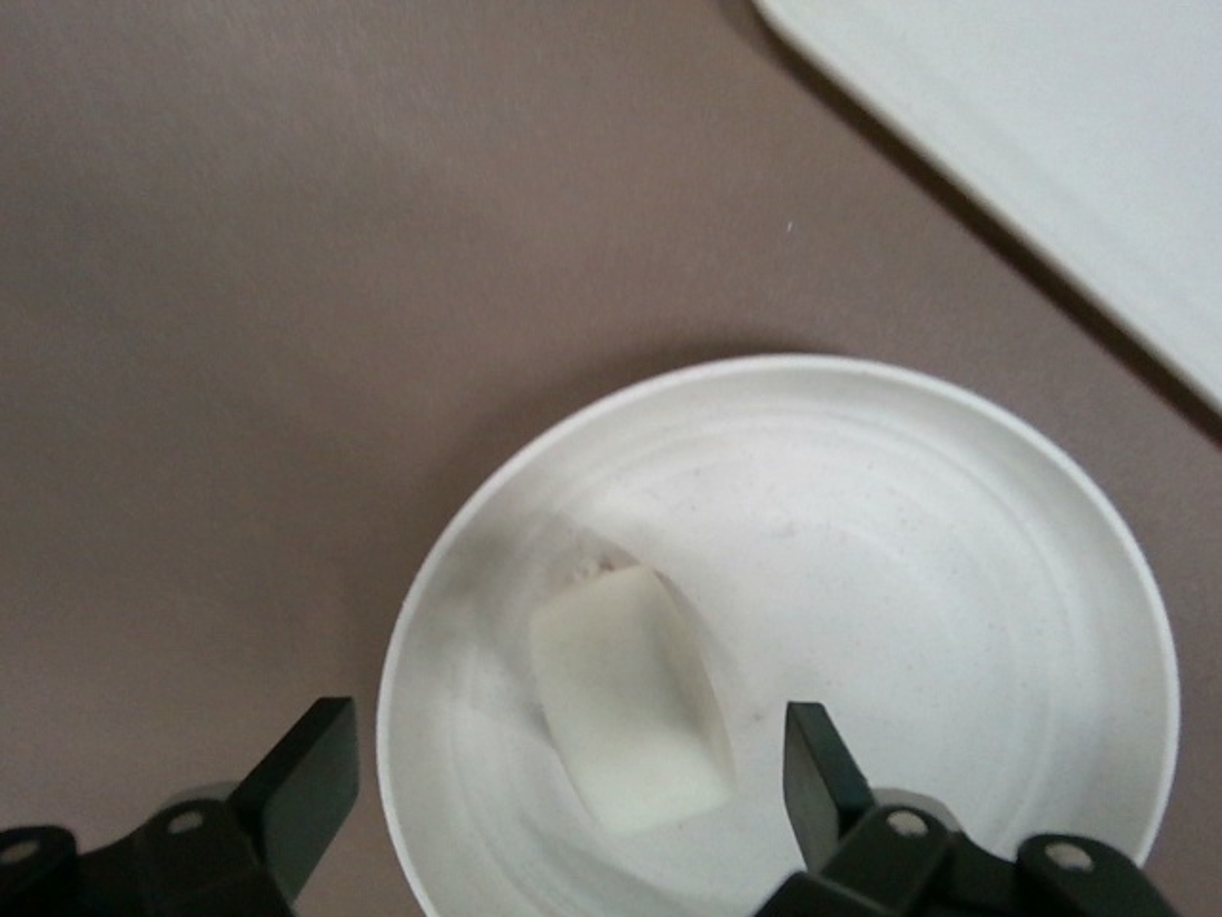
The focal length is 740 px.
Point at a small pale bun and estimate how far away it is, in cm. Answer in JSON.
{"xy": [631, 700], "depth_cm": 16.2}
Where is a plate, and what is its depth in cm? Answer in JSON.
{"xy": [919, 574], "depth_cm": 19.6}
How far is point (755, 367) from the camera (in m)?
0.162
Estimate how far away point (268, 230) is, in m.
0.182
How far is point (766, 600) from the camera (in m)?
0.198
